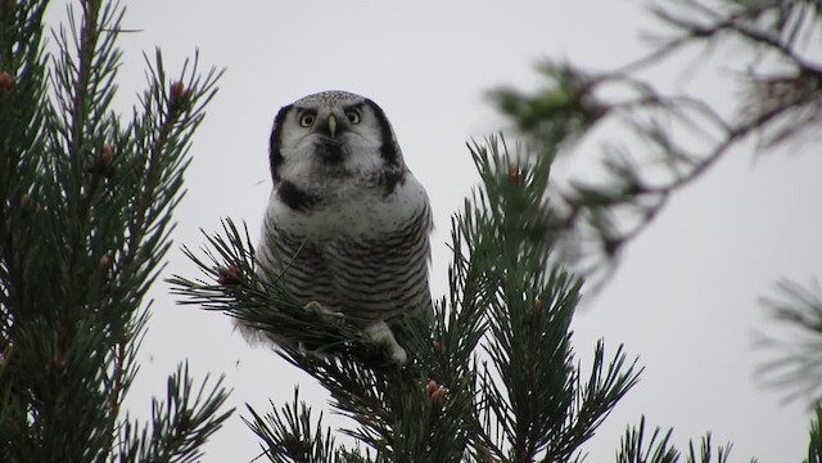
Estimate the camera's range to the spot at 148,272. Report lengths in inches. 27 inches.
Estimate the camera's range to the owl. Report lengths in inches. 42 inches.
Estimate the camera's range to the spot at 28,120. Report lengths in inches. 27 inches.
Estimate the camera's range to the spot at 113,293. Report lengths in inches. 27 inches.
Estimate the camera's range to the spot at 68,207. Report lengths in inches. 27 inches.
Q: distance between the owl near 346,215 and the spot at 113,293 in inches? 16 inches.
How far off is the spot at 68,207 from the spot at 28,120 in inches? 2 inches.
